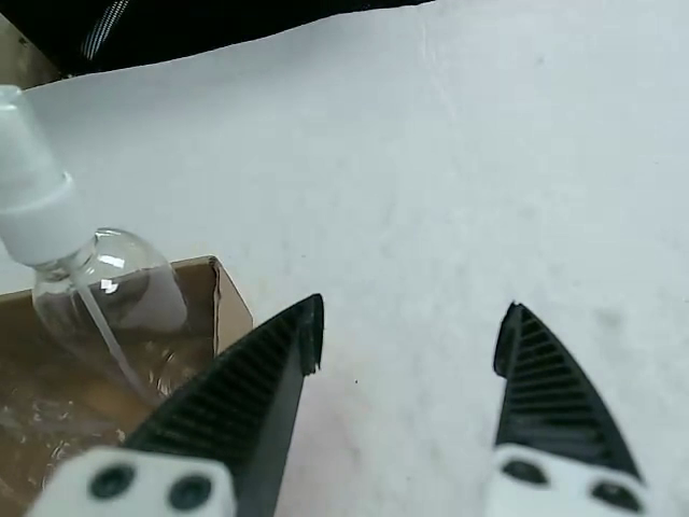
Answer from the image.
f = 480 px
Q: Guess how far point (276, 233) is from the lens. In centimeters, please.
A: 28 cm
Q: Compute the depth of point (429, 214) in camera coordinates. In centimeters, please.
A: 27 cm
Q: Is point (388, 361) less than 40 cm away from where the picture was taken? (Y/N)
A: Y
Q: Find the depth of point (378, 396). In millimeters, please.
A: 215 mm
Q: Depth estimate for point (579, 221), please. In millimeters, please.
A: 250 mm
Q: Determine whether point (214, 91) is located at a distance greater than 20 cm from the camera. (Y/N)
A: Y
